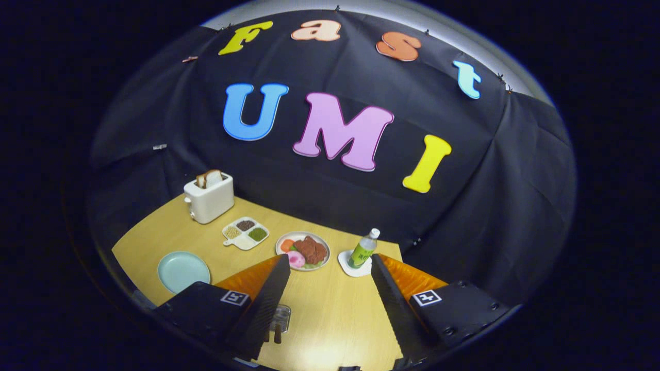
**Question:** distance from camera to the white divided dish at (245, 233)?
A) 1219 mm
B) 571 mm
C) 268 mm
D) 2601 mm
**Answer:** B) 571 mm

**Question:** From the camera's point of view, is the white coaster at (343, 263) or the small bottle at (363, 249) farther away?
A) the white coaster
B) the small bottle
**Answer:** A) the white coaster

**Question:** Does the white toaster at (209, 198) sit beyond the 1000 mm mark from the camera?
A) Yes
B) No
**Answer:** B) No

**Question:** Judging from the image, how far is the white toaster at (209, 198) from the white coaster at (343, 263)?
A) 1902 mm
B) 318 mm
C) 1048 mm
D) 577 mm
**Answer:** D) 577 mm

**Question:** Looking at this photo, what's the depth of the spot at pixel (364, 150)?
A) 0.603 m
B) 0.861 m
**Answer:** A) 0.603 m

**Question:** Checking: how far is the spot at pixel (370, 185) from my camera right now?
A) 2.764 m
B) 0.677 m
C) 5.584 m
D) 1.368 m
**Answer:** B) 0.677 m

